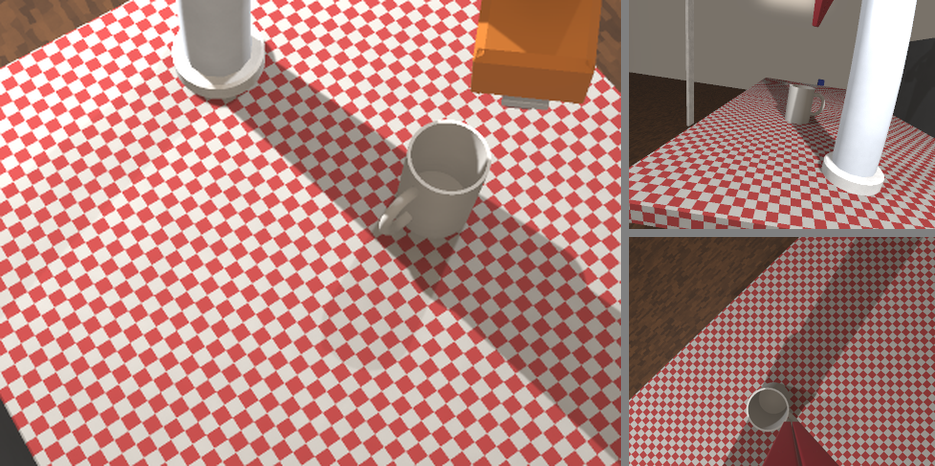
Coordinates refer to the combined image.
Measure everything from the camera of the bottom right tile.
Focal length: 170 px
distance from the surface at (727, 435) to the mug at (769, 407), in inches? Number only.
4.3
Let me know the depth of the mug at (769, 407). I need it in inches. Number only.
14.3
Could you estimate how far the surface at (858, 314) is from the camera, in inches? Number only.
14.7
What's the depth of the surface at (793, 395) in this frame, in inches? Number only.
14.5
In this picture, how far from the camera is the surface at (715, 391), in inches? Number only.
14.9
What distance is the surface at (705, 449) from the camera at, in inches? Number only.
14.5
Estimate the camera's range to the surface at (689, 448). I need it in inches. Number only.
14.6
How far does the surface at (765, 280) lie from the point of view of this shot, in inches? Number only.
15.5
